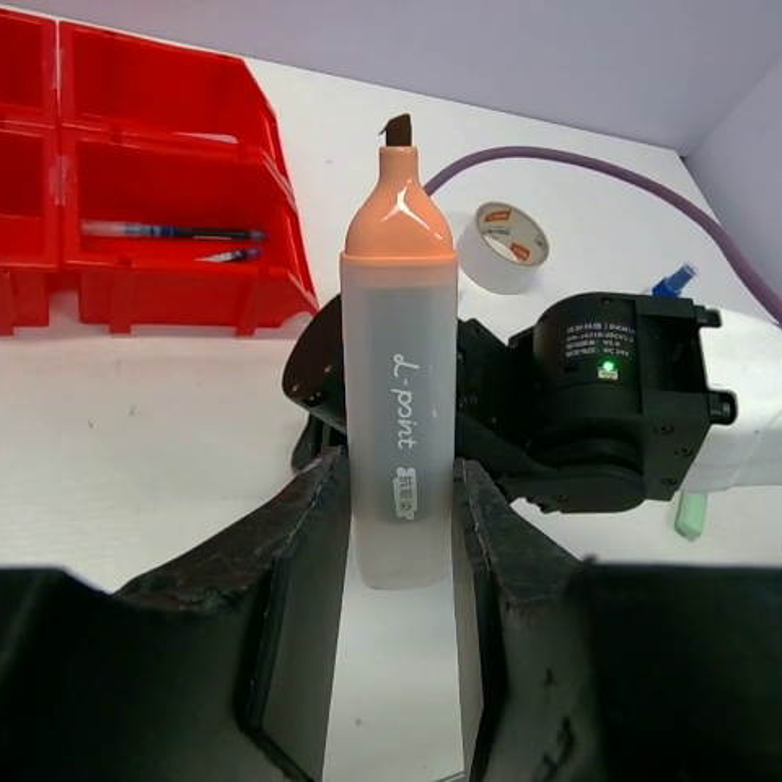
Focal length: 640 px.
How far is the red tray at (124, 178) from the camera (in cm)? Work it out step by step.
Real size ≈ 18.0 cm
Edges: (63, 230), (301, 236)
Size in the image = sqrt((301 - 63)^2 + (236 - 230)^2) = 238 px
Distance from the camera = focal length * real size / size in the image = 640 * 18.0 / 238 = 48.4 cm
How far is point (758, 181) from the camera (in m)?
0.925
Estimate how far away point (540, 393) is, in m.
0.256
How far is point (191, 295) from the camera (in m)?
0.448
